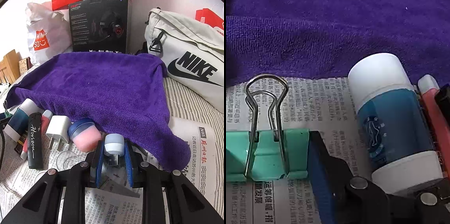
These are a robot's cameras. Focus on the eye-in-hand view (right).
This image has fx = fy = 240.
the point at (x=235, y=183) distance from viewpoint - 109 millimetres.
the mint-green metal binder clip at (x=265, y=152) distance from viewpoint - 107 millimetres.
the point at (x=406, y=131) distance from viewpoint - 115 millimetres.
